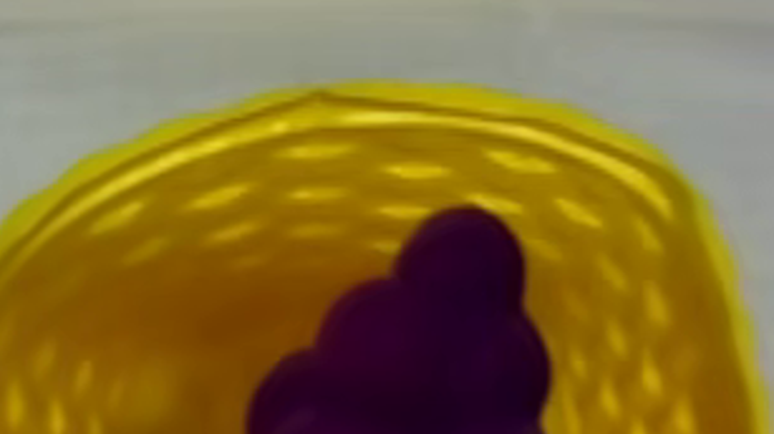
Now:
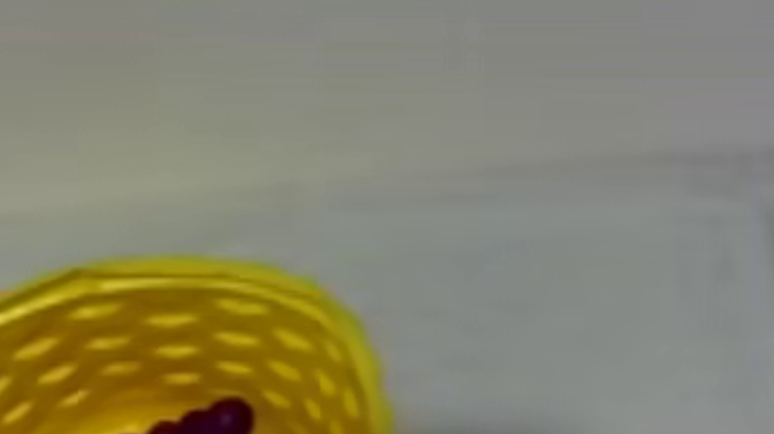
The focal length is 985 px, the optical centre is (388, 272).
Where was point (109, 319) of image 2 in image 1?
[332, 163]
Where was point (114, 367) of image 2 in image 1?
[311, 227]
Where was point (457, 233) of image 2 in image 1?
[707, 94]
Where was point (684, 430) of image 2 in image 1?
out of view
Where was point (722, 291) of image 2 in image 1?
out of view
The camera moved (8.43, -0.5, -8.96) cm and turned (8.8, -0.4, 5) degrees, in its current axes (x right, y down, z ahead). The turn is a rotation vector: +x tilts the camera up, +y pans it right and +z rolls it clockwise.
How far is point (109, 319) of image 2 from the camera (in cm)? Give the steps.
Match in image 1: (332, 163)
Lens distortion: too large to triangulate
Depth ≈ 33.4 cm
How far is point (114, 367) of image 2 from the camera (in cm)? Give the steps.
Match in image 1: (311, 227)
Lens distortion: too large to triangulate
Depth ≈ 35.8 cm
